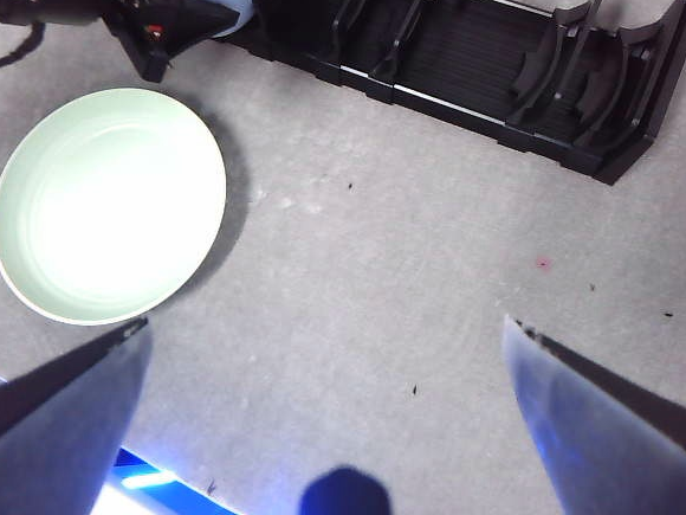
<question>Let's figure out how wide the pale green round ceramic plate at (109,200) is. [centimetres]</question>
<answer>roughly 20.2 centimetres</answer>
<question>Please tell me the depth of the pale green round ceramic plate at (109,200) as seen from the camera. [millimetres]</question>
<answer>It's 459 millimetres away.</answer>
